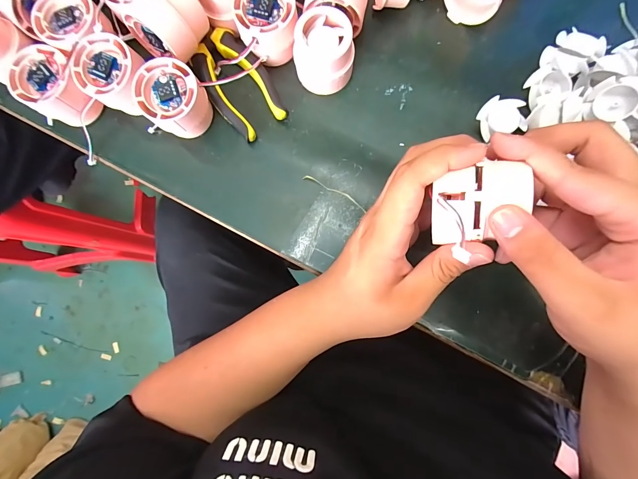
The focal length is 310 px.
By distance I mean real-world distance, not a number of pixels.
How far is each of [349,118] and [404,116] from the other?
52mm

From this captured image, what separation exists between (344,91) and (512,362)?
0.29 metres

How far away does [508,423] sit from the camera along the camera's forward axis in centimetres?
31.8

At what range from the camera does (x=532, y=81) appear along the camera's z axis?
28.2cm

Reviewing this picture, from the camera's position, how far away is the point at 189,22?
0.848 feet

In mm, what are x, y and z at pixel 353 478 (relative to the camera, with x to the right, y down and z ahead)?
(23, 162, 213)

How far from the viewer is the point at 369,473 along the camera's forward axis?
220 mm

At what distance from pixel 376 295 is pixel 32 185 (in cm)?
68.1

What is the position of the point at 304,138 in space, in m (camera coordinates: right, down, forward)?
(-0.013, -0.096, 0.298)

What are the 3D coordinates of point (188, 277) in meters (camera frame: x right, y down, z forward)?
(-0.192, 0.056, 0.461)

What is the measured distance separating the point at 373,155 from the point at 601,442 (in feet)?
0.91

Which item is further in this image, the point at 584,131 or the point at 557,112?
the point at 557,112

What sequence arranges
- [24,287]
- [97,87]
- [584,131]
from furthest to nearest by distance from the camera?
[24,287] > [97,87] > [584,131]

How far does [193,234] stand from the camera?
0.45m

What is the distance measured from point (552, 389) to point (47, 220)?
88.4 centimetres

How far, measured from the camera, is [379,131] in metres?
0.30

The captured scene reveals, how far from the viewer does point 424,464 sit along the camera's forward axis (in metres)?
0.24

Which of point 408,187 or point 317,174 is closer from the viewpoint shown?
point 408,187

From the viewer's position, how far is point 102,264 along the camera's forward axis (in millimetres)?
1100

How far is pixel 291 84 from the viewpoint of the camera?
30.6 centimetres

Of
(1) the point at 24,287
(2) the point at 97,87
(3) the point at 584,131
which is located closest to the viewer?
(3) the point at 584,131

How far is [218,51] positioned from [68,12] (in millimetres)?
121
